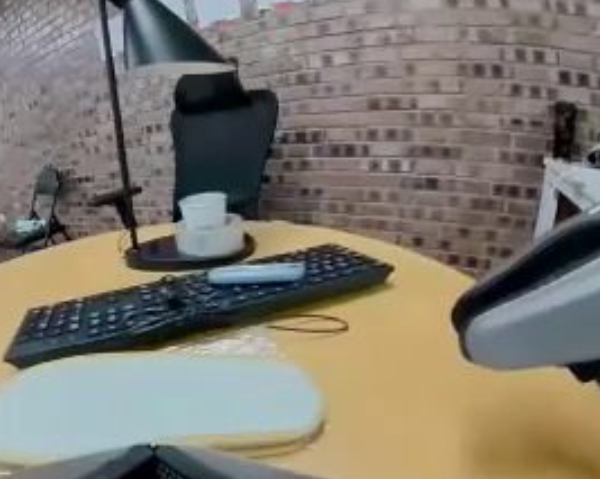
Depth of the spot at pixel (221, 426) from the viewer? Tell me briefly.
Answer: Seen from the camera, the spot at pixel (221, 426) lies at a depth of 21.3 cm.
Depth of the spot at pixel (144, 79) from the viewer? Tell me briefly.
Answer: Seen from the camera, the spot at pixel (144, 79) lies at a depth of 164.8 cm.
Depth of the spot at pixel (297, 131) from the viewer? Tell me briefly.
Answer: Seen from the camera, the spot at pixel (297, 131) lies at a depth of 157.6 cm.
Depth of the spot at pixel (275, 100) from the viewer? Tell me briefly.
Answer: Seen from the camera, the spot at pixel (275, 100) lies at a depth of 118.6 cm.
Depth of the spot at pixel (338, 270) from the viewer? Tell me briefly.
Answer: Seen from the camera, the spot at pixel (338, 270) lies at a depth of 42.5 cm.
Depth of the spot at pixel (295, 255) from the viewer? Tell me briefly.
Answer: Seen from the camera, the spot at pixel (295, 255) lies at a depth of 48.3 cm.
